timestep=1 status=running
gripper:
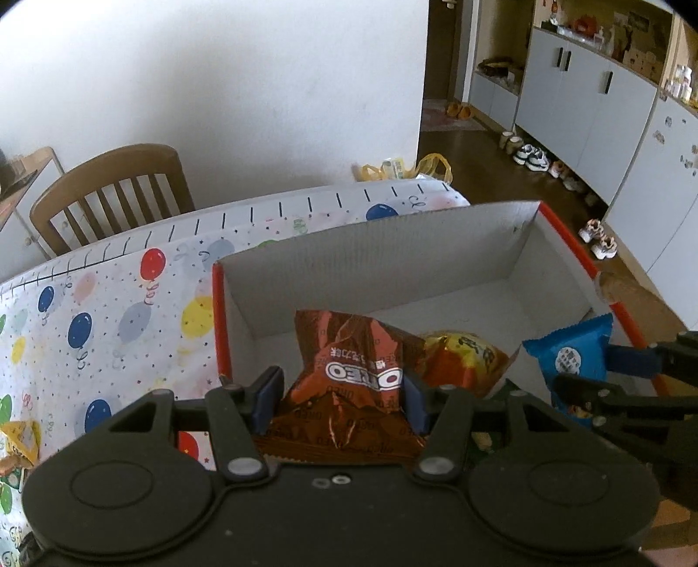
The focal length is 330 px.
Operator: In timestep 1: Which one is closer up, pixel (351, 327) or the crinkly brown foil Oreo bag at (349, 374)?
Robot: crinkly brown foil Oreo bag at (349, 374)
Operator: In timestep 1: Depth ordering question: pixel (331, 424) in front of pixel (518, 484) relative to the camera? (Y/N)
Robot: N
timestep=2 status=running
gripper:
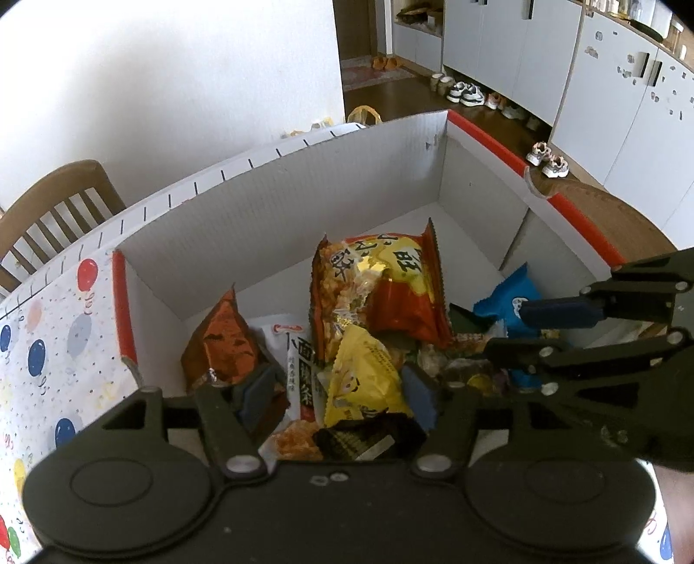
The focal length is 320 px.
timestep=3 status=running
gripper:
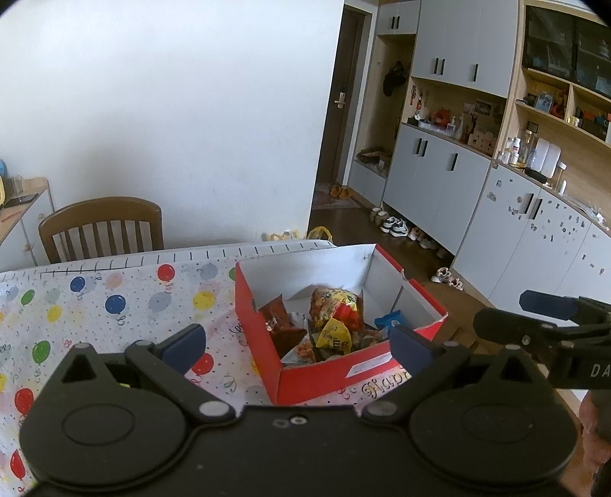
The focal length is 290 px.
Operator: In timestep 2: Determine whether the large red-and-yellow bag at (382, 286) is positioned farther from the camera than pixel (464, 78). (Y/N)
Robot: N
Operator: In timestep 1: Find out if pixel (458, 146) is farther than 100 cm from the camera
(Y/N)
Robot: Y
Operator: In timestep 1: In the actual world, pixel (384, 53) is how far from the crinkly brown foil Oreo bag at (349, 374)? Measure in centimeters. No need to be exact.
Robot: 103
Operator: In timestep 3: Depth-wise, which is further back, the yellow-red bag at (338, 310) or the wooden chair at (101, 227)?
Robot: wooden chair
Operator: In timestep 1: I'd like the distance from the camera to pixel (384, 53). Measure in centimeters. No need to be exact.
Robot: 79
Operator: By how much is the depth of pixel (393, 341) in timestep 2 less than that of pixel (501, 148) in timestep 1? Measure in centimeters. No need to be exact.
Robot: 174
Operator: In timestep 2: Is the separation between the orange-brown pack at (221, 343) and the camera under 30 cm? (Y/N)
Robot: Y
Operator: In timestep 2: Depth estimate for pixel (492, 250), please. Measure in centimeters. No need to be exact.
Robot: 26
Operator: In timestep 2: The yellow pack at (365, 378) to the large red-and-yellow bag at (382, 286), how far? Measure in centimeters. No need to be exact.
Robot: 6
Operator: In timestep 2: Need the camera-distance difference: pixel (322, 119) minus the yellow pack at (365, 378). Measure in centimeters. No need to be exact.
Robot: 90
